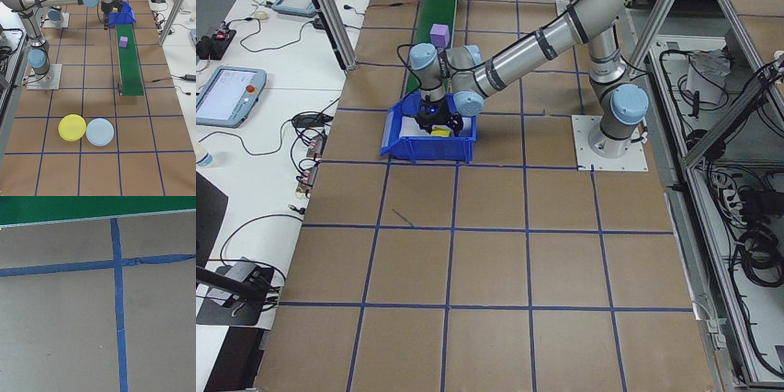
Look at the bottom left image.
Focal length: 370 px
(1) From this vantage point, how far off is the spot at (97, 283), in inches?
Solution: 18.7in
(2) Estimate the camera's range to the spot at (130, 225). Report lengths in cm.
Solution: 47.1cm
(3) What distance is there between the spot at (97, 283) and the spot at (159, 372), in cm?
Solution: 14.0cm
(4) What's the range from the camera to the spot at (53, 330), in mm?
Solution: 478mm
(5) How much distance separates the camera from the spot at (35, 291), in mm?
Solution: 472mm
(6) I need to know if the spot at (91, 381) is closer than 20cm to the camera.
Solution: No
